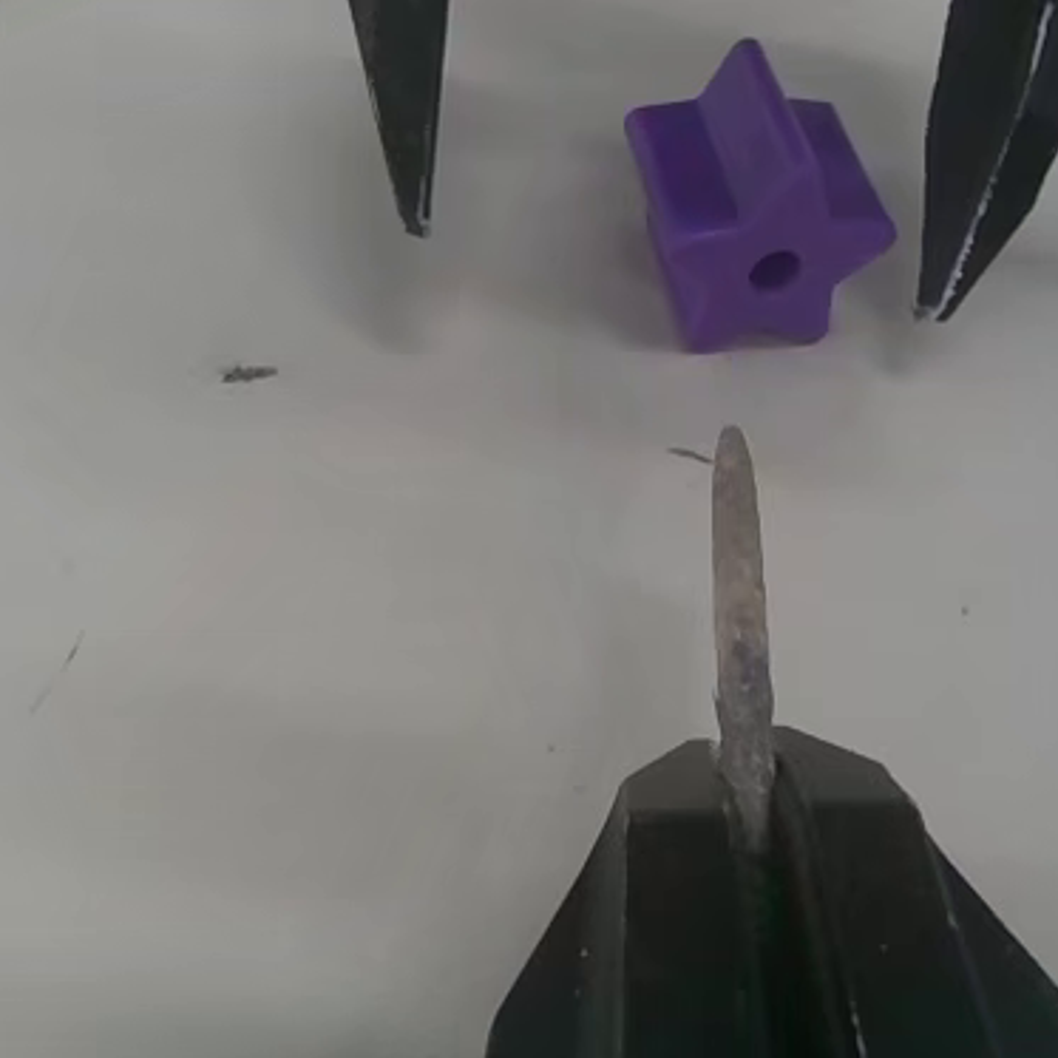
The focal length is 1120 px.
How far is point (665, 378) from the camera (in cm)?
15.8
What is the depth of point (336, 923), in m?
0.115
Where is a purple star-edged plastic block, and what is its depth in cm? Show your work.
Position in the image: (764, 205)
Edge pixels: (695, 100), (818, 339)
Size in pixels = √((818 − 695)² + (339 − 100)²) = 269 px
True size ≈ 3.8 cm
Distance = focal length × true size ÷ size in pixels = 1120 × 3.8 ÷ 269 = 15.8 cm
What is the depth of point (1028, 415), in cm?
16.4
